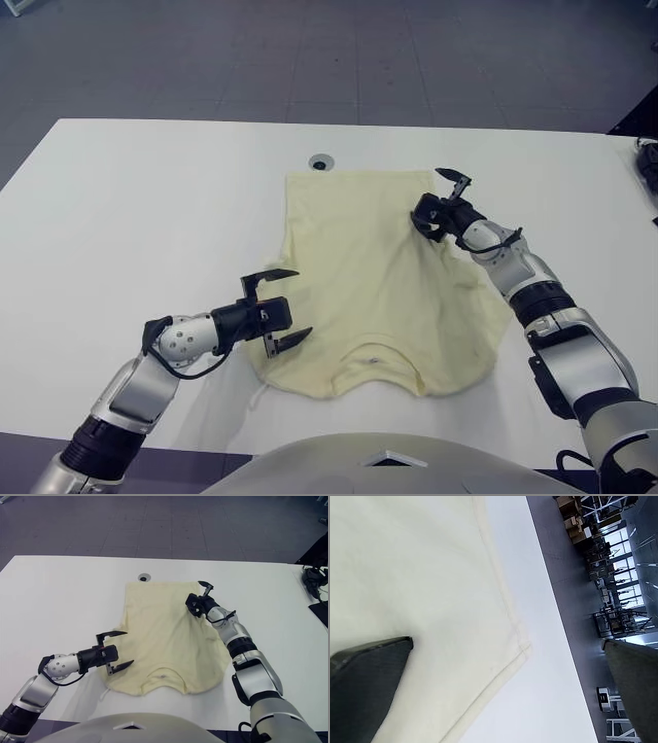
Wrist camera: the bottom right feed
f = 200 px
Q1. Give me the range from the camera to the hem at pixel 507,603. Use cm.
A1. ~19 cm

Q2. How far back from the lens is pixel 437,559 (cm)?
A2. ~13 cm

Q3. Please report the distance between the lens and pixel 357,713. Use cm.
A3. ~6 cm

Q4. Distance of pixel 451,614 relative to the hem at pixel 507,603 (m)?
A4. ~0.08 m

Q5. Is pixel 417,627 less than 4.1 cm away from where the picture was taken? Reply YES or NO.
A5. NO

